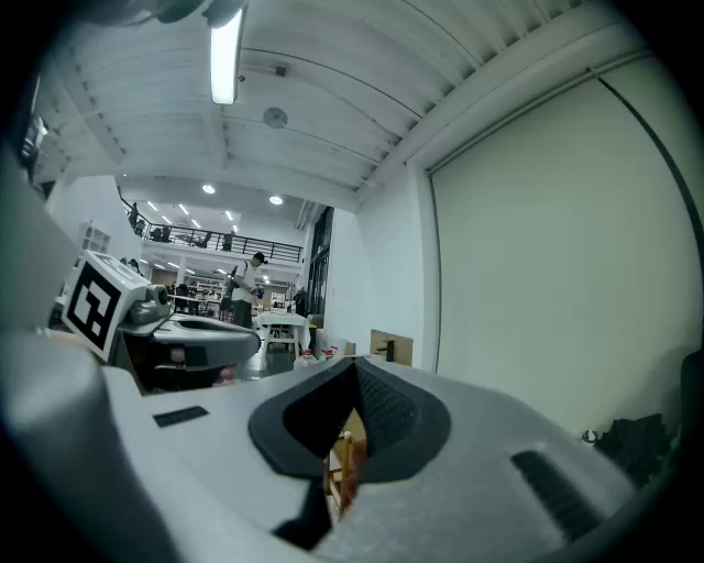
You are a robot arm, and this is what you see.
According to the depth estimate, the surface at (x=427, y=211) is 136 cm from the camera.
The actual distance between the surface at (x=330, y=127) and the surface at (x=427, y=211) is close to 132 cm.
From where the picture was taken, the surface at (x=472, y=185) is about 107 cm away.
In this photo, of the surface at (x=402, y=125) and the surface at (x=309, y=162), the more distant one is the surface at (x=309, y=162).
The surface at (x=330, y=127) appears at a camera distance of 136 cm.
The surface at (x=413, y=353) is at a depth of 115 cm.
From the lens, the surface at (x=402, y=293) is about 140 cm away.
